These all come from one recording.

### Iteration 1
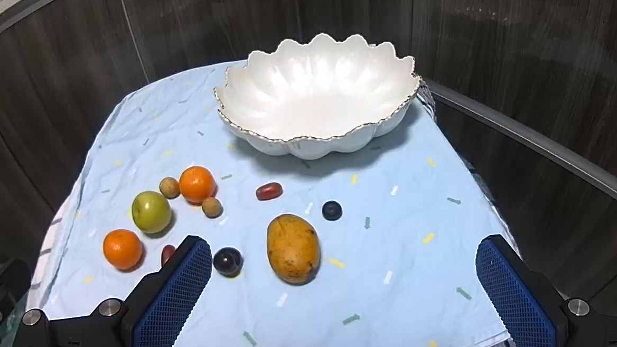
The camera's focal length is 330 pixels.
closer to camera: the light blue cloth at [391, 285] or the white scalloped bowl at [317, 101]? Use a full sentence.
Looking at the light blue cloth at [391, 285] and the white scalloped bowl at [317, 101], the camera sits closer to the light blue cloth.

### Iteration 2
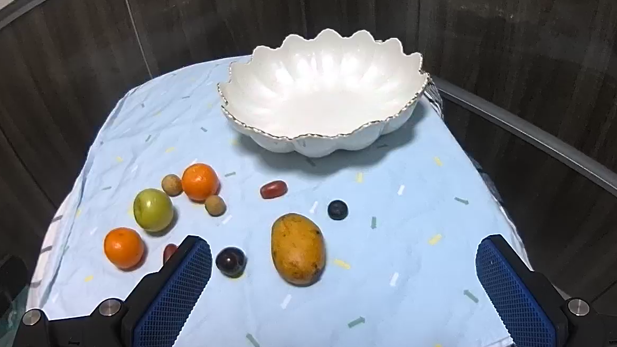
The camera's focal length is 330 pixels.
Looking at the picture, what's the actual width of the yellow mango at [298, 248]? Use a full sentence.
To fit around the yellow mango at [298, 248], the fingers should spread 49 mm.

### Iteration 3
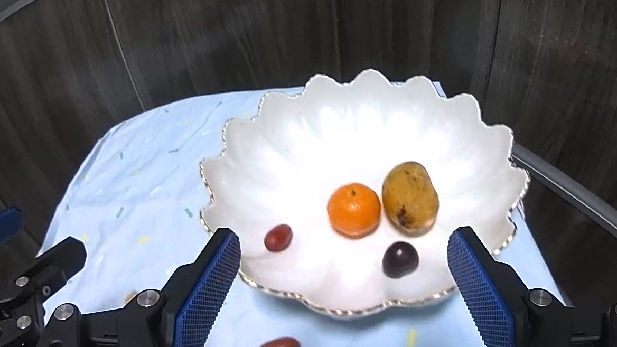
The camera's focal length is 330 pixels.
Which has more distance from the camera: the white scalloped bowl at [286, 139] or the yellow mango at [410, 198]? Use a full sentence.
Of the yellow mango at [410, 198] and the white scalloped bowl at [286, 139], the more distant from the viewpoint is the white scalloped bowl.
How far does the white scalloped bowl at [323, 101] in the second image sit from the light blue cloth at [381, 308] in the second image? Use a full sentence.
The distance separating the light blue cloth at [381, 308] in the second image and the white scalloped bowl at [323, 101] in the second image is roughly 321 mm.
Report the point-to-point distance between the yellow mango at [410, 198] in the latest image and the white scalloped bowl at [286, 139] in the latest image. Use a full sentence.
The direct distance between the yellow mango at [410, 198] in the latest image and the white scalloped bowl at [286, 139] in the latest image works out to 164 mm.
